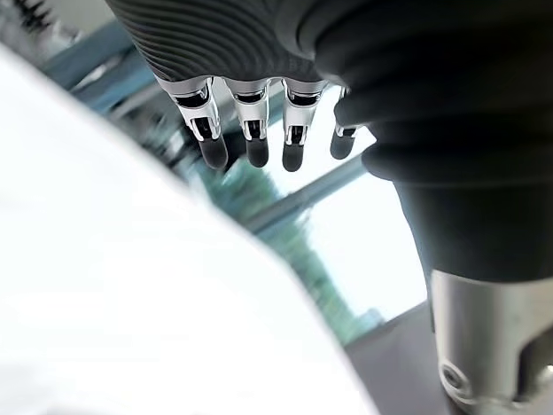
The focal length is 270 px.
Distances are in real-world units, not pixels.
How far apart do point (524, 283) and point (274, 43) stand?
0.081 m

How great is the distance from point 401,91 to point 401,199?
26 mm

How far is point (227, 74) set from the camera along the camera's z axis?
0.286ft

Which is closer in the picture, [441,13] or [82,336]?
[441,13]

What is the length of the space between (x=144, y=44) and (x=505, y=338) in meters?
0.121

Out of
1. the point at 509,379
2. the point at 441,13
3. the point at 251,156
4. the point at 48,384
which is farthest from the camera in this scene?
the point at 251,156

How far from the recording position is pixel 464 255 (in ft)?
0.198

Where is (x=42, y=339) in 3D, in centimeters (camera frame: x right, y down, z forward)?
(-11.4, 6.4, 13.1)

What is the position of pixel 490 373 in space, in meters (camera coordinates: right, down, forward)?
(0.054, 0.042, 0.066)

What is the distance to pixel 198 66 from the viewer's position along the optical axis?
0.085 m

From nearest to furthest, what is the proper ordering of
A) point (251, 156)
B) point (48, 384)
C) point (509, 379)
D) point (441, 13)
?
point (441, 13), point (509, 379), point (48, 384), point (251, 156)

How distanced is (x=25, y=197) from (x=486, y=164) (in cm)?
22.8

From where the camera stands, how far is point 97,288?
169 millimetres

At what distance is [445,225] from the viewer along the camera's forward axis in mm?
60

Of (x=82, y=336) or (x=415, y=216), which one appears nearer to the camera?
(x=415, y=216)

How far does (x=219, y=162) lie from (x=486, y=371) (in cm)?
15.3

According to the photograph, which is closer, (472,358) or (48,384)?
(472,358)

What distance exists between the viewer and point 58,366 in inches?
5.03

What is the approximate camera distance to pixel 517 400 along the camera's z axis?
0.065m

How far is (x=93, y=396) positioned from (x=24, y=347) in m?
0.039

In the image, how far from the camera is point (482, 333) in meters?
0.064

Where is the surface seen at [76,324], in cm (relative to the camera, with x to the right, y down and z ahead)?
(-10.9, 6.4, 14.6)

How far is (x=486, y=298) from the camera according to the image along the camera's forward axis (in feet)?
0.198
